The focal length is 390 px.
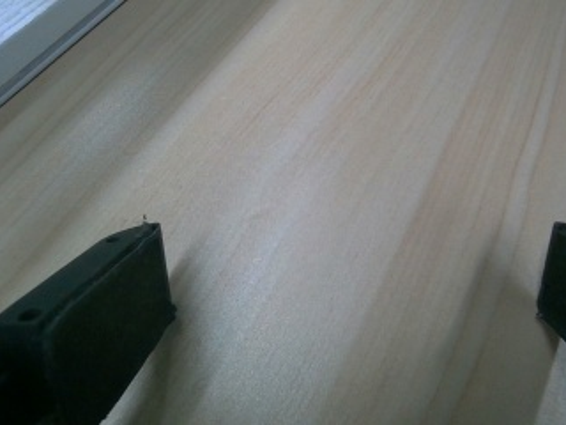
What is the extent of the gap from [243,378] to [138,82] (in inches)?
5.57

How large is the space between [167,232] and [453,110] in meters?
0.126

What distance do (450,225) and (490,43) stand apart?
9.8 centimetres

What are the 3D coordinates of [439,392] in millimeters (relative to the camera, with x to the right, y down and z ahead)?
(47, 54, 112)

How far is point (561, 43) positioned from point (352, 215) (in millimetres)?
132

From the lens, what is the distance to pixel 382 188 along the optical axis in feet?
0.473

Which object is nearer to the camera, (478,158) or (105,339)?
(105,339)

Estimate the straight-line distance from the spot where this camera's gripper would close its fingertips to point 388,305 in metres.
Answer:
0.031

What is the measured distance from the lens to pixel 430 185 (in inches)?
5.59

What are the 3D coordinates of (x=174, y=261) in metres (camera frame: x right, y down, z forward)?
(-0.039, 0.018, 0.143)

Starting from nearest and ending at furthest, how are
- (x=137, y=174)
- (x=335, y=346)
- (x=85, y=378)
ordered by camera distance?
(x=85, y=378)
(x=335, y=346)
(x=137, y=174)

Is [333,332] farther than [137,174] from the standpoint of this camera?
No

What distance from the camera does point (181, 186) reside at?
6.18 inches

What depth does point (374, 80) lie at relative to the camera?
168 millimetres

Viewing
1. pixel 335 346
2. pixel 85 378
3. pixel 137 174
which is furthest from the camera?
pixel 137 174

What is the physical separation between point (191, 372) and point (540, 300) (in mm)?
101

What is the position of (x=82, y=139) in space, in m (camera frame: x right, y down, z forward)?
(-0.087, -0.032, 0.175)

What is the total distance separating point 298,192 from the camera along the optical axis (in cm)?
14.8

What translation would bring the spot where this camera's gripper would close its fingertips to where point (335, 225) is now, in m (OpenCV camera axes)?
(0.000, -0.003, 0.028)

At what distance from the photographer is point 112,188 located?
161mm

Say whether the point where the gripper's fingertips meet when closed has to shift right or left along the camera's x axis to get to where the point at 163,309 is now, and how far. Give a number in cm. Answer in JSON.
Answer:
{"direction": "left", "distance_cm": 4.9}

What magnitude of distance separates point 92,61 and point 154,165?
0.077m

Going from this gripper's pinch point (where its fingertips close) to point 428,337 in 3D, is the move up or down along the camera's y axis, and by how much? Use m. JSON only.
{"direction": "down", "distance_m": 0.032}

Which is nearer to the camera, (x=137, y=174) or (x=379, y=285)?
(x=379, y=285)

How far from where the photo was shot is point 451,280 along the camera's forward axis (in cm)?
12.5

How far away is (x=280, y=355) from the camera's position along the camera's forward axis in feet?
0.404

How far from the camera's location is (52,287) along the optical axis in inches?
2.71
